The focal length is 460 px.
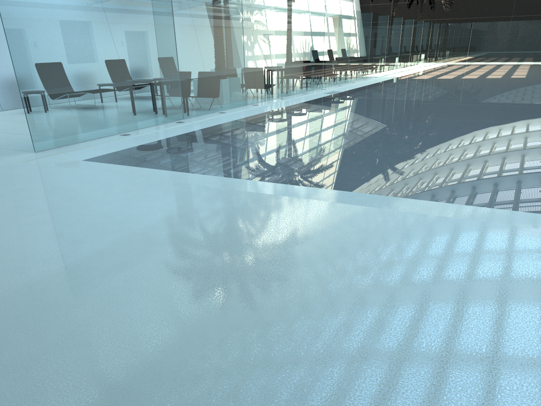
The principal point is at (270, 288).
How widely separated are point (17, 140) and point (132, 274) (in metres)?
6.83

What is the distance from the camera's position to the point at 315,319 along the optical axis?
275cm

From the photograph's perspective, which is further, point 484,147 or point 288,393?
point 484,147

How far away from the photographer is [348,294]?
119 inches

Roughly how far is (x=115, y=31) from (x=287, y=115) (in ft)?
13.9

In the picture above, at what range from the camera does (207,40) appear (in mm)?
10671

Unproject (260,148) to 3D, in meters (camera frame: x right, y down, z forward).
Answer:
(-0.16, -2.32, 7.60)

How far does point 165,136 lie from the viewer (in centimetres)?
879

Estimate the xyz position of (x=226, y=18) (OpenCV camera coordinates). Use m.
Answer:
(-1.06, -6.54, 11.16)

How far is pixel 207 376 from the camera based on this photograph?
2.29m

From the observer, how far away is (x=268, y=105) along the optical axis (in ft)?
42.0

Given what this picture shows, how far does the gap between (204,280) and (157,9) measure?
27.0 ft

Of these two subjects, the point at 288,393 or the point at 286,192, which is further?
the point at 286,192

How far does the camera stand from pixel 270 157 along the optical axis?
6.97 meters

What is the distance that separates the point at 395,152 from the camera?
23.3ft

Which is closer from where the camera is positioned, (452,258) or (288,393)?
(288,393)

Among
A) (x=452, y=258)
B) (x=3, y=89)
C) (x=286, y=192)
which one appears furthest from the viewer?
(x=3, y=89)

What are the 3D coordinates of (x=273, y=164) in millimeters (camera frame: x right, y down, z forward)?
(41, -1760, 6537)

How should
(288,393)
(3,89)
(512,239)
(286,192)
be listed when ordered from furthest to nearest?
1. (3,89)
2. (286,192)
3. (512,239)
4. (288,393)

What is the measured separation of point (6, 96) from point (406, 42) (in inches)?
878

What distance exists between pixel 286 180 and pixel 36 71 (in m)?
4.55

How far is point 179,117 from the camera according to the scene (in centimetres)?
1033

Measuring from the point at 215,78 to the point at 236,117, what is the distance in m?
1.26
